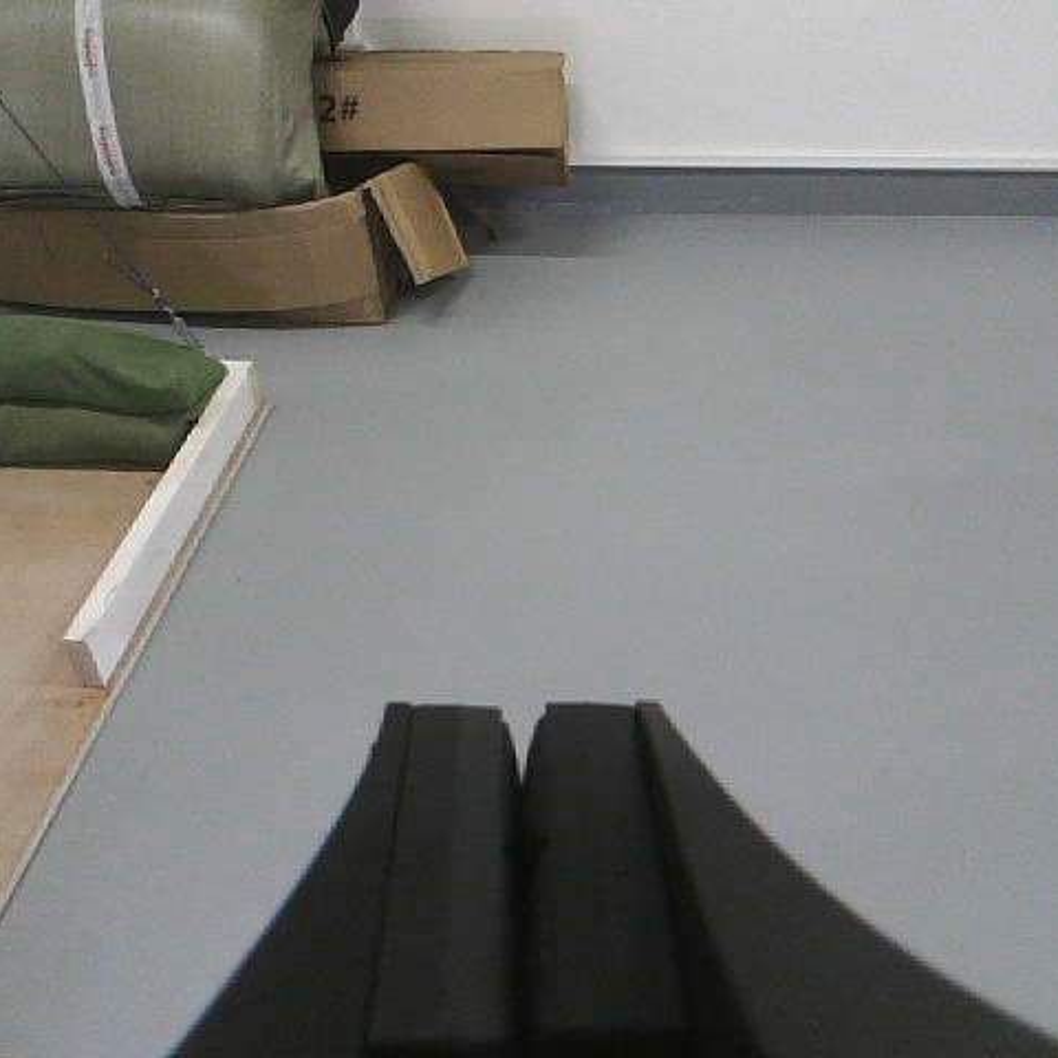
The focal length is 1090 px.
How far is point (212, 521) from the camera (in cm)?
165.1
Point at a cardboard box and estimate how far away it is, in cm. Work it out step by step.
Location: (474, 115)
Opposite edges: (440, 51), (440, 177)
Size in the image = 177 - 51 = 126 px
Actual size ≈ 26.1 cm
Distance from the camera = focal length * actual size / size in the image = 1090 * 26.1 / 126 = 225.8 cm
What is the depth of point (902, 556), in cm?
155.2
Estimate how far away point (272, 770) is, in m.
1.270
